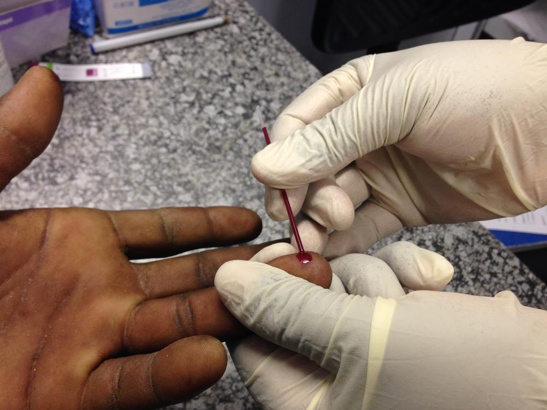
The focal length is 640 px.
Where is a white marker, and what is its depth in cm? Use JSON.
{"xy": [155, 34], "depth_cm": 61.8}
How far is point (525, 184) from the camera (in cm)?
41.3
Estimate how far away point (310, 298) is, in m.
0.367
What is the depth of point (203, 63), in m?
0.619
